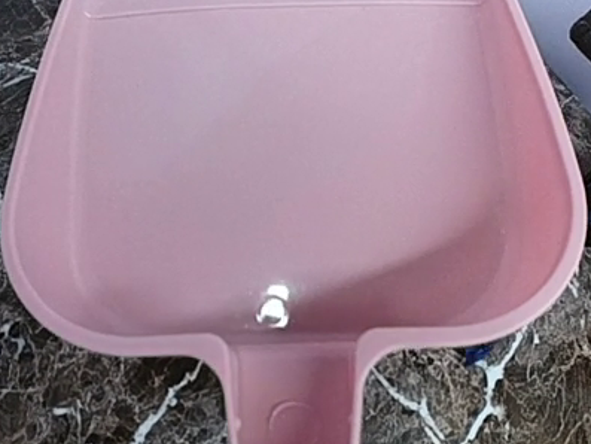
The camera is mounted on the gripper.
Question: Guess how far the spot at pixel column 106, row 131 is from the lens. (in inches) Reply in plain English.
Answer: The estimated depth of the spot at pixel column 106, row 131 from the camera is 5.5 inches.

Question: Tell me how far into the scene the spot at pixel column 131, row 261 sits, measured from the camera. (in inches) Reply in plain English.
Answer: In this image, the depth of the spot at pixel column 131, row 261 is roughly 5.2 inches.

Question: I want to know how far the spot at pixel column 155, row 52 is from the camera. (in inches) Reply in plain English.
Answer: Measured from the camera, the spot at pixel column 155, row 52 is 5.8 inches away.

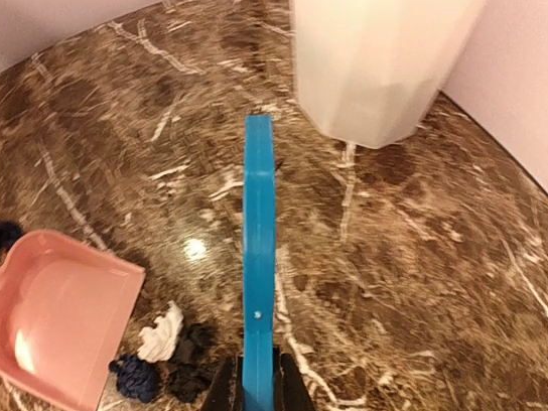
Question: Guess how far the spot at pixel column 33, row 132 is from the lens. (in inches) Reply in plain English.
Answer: The estimated depth of the spot at pixel column 33, row 132 from the camera is 15.3 inches.

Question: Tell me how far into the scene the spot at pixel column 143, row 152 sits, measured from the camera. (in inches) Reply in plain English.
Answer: In this image, the depth of the spot at pixel column 143, row 152 is roughly 14.7 inches.

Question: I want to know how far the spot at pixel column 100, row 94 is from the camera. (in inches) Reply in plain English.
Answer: Measured from the camera, the spot at pixel column 100, row 94 is 16.8 inches away.

